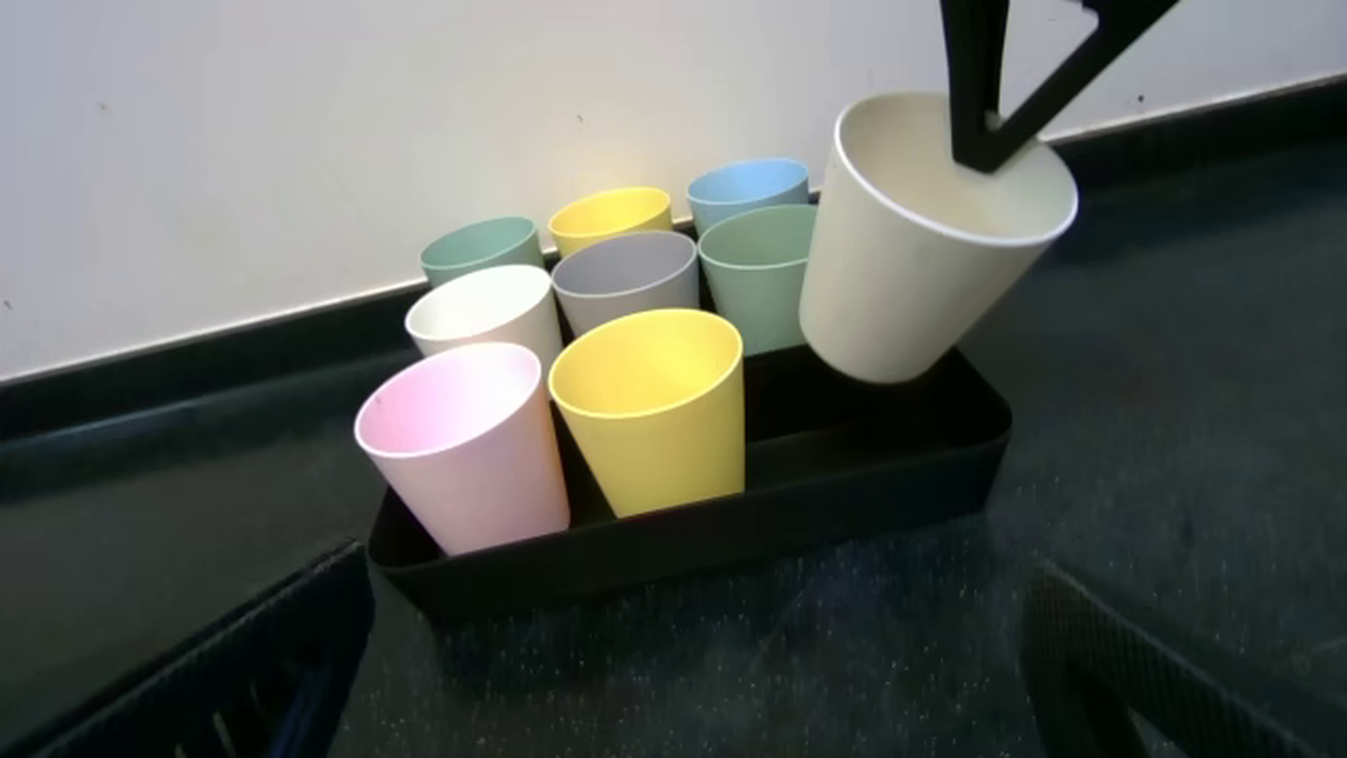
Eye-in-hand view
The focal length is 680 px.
Distance of the black tray located at [842, 495] from the lens? No need to be exact. Say it as you would aloud. twenty-six centimetres
Exceeds 9 centimetres in width: the pink cup located at [466, 445]? Answer yes or no. no
